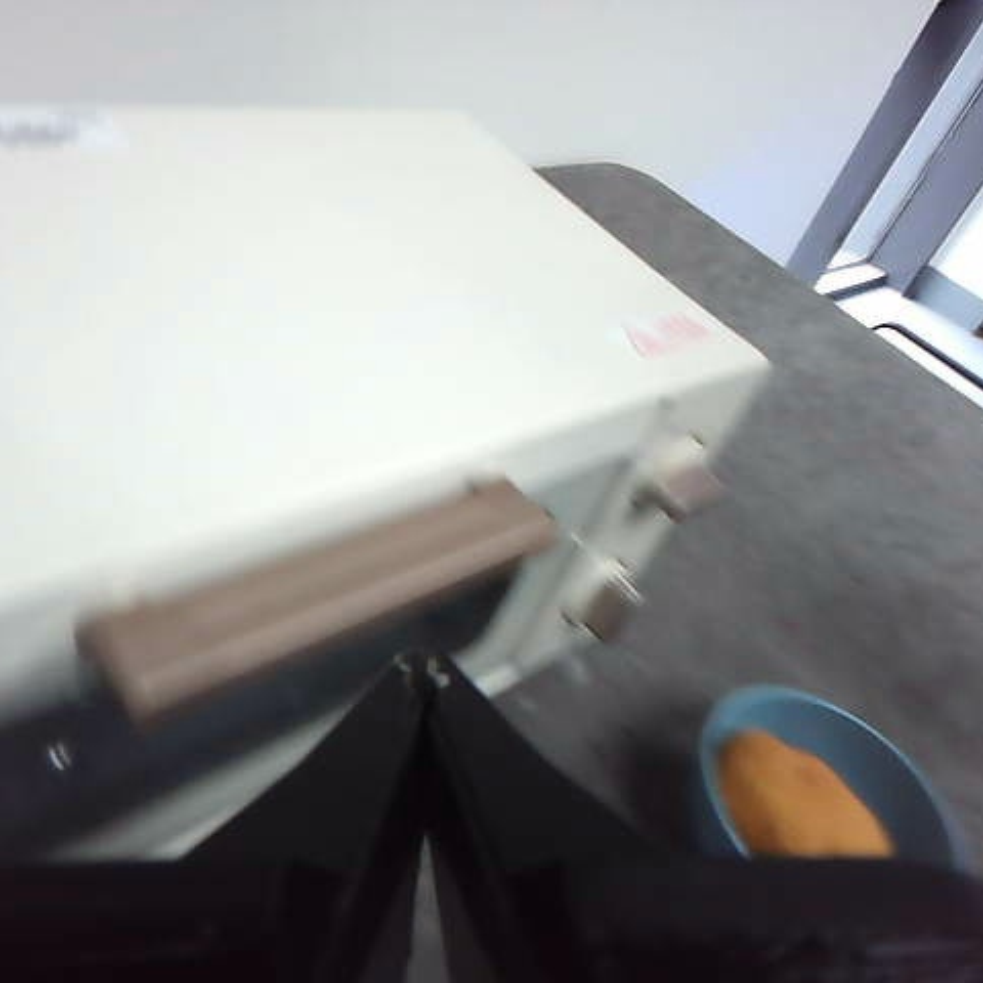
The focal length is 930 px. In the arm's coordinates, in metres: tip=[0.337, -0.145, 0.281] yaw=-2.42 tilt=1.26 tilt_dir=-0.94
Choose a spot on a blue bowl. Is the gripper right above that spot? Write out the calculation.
Blue bowl: pixel (805, 721)
Spot straight below the gripper: (334, 945)
Gap right in the picture: about 0.250 m
Gap up in the picture: about 0.207 m
Picture right, in the arm's axes = (cos(yaw), sin(yaw)) = (cos(-2.42), sin(-2.42)) = (-0.751, -0.661)
Picture up, in the arm's axes = (-sin(yaw), cos(yaw)) = (0.661, -0.751)
Move = gap right * picture right + gap up * picture up = 0.250 * (-0.751, -0.661) + 0.207 * (0.661, -0.751) = (-0.051, -0.321) m
New position = tip + move = (0.337, -0.145) + (-0.051, -0.321) = (0.286, -0.466) m
Length of the move = sqrt((-0.051)^2 + (-0.321)^2) = 0.325 m
Lined up (within 0.02 m)? 0.325 >= 0.02, so no
